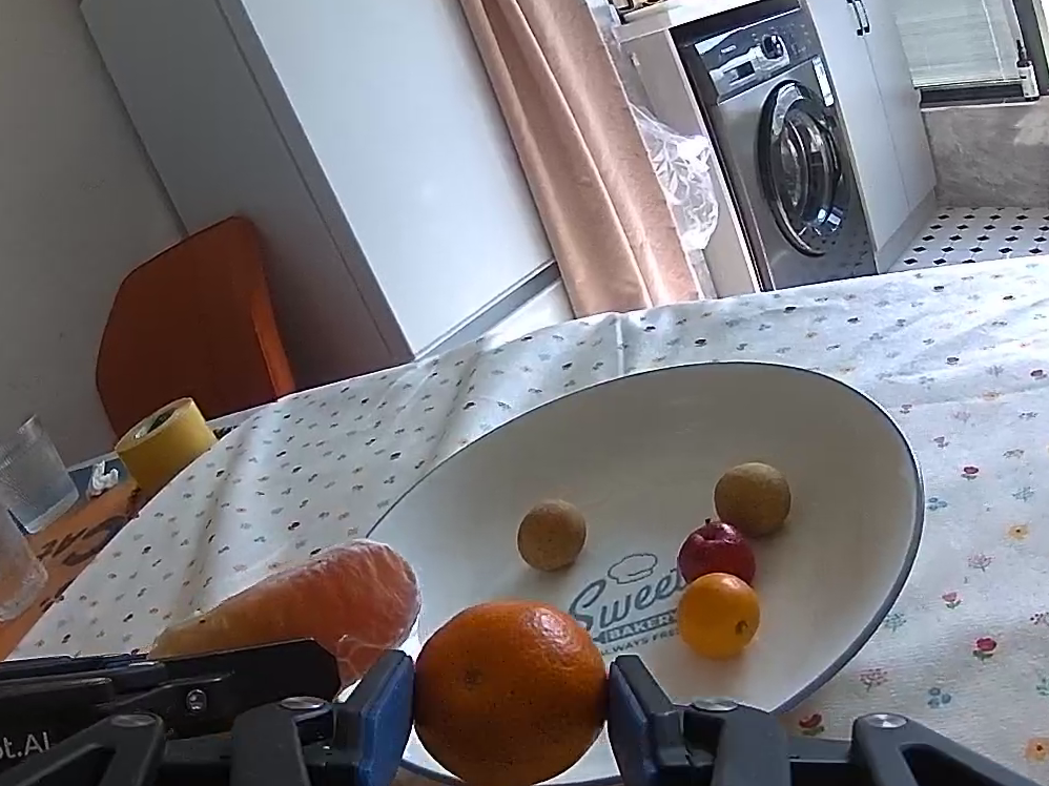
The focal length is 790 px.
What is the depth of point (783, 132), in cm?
162.9
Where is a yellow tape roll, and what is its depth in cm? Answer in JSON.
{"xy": [173, 438], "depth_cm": 59.1}
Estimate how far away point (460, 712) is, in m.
0.13
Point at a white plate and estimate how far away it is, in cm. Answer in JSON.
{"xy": [635, 448], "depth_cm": 32.4}
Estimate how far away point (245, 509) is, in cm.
47.3
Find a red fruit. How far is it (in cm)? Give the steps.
Pixel: (716, 547)
Endpoints: (678, 552), (753, 552)
Apparent size = 753 - 678 = 75 px
True size ≈ 2.4 cm
Depth = focal length × true size / apparent size = 790 × 2.4 / 75 = 25.3 cm
